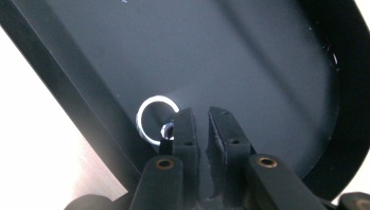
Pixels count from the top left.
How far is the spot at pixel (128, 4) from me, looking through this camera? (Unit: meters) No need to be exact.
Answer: It's about 0.14 m away.
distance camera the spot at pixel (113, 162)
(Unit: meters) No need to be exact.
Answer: Looks like 0.15 m.
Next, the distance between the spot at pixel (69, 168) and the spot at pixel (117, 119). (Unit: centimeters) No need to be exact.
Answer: About 5 cm apart.
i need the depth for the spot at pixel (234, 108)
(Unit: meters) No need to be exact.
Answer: Estimated at 0.15 m.
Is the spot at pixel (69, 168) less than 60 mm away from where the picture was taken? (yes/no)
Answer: No.
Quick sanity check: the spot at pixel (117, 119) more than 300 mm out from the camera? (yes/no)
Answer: No.
